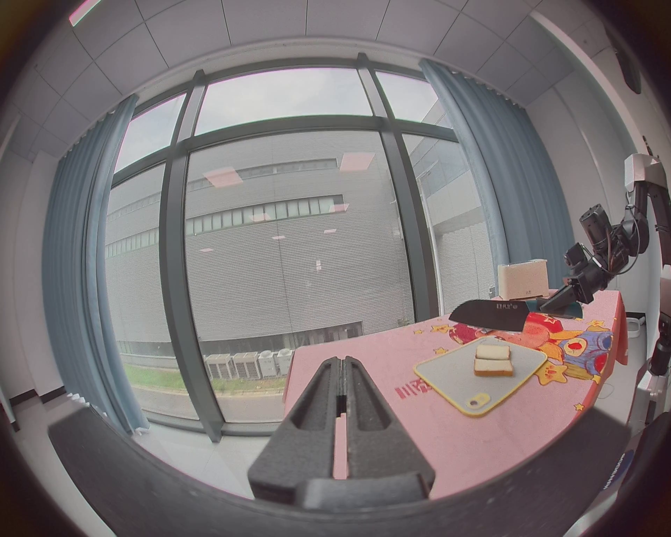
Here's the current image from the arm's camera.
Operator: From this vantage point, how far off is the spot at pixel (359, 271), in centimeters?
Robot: 107.6
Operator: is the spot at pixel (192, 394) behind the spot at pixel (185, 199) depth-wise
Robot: no
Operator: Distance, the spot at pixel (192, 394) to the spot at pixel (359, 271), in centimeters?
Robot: 124.0
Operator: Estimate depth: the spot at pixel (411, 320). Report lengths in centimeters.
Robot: 111.2
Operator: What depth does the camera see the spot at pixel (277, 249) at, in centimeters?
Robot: 101.7
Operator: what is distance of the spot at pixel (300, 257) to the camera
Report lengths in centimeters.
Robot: 103.3
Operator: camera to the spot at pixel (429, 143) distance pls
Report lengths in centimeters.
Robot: 115.8
